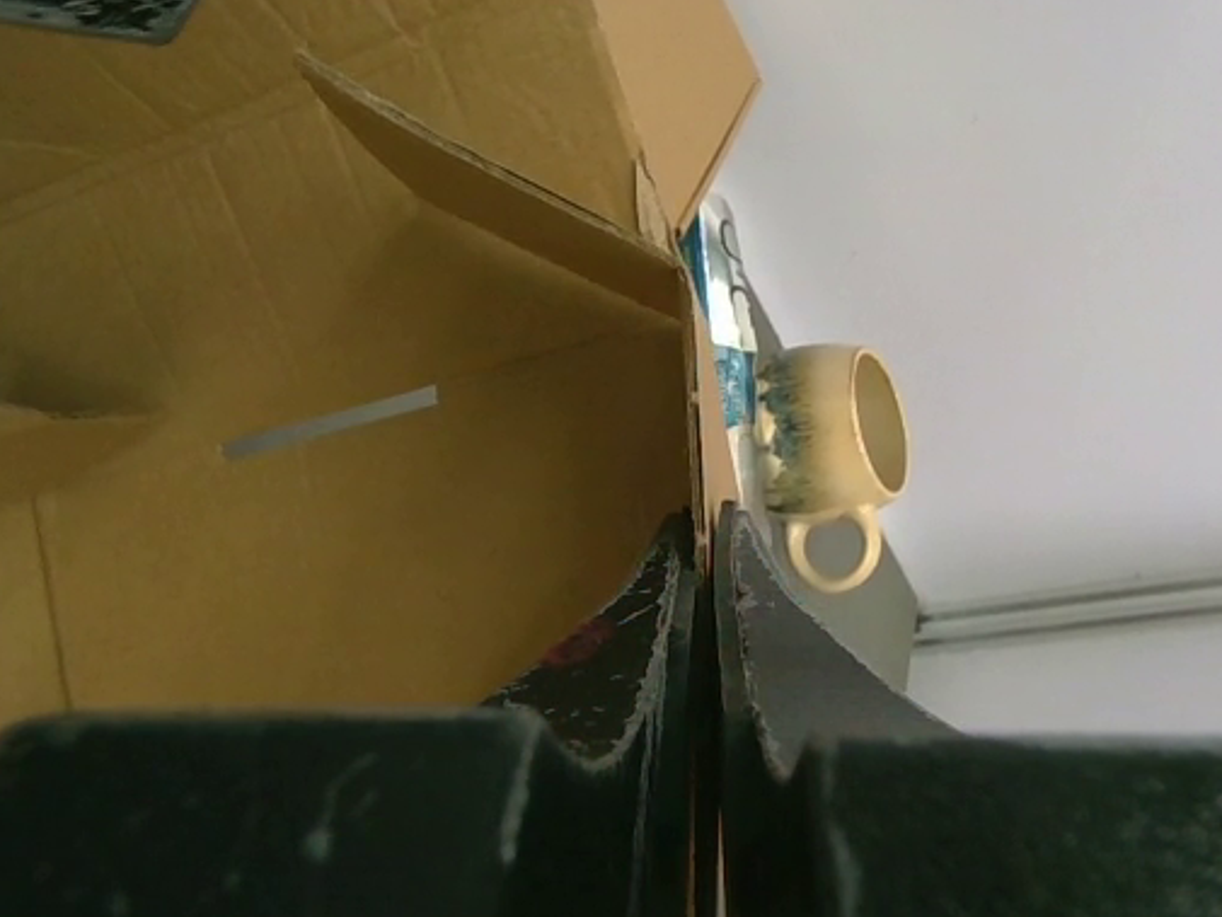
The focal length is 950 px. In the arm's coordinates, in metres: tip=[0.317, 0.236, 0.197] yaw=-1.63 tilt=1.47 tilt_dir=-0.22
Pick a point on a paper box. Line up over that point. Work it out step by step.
Paper box: pixel (226, 248)
Going straight down, the gripper lands at: (223, 636)
Error right in the picture ≈ -0.039 m
Error up in the picture ≈ 0.067 m
Picture right, in the arm's axes = (cos(yaw), sin(yaw)) = (cos(-1.63), sin(-1.63)) = (-0.059, -0.998)
Picture up, in the arm's axes = (-sin(yaw), cos(yaw)) = (0.998, -0.059)
Move = error right × picture right + error up × picture up = -0.039 × (-0.059, -0.998) + 0.067 × (0.998, -0.059) = (0.069, 0.035) m
Goal = tip + move = (0.317, 0.236) + (0.069, 0.035) = (0.386, 0.271) m
Length of the move = √(0.069² + 0.035²) = 0.077 m
Lined up already (within 0.02 m)? 0.077 ≥ 0.02, so no
